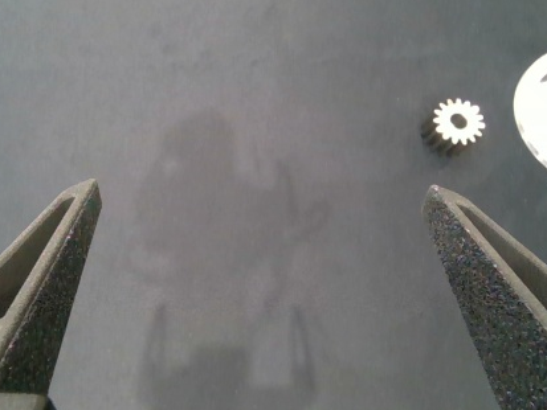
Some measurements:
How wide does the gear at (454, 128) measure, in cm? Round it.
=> ~4 cm
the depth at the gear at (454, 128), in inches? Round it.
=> ~14 in
